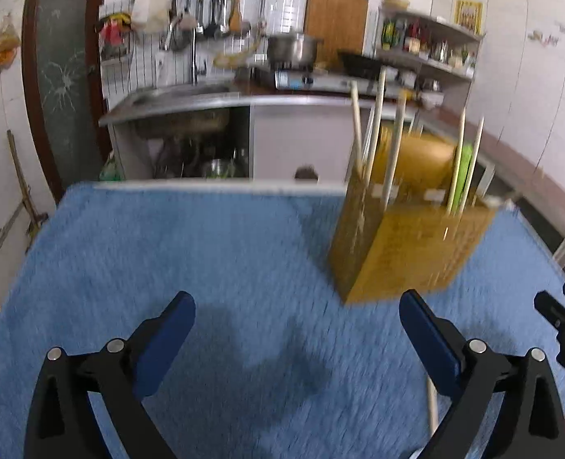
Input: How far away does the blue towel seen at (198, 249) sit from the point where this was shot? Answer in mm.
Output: 299
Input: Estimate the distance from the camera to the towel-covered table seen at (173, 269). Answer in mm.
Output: 272
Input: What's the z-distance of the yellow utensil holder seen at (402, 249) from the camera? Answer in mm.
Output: 200
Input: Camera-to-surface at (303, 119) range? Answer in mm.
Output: 1045
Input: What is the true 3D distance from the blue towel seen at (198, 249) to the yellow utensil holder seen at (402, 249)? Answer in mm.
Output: 229
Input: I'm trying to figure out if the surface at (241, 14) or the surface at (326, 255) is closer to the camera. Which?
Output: surface at (326, 255)
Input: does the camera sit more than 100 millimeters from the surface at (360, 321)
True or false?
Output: true
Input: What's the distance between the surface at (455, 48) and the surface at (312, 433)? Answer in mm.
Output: 2012
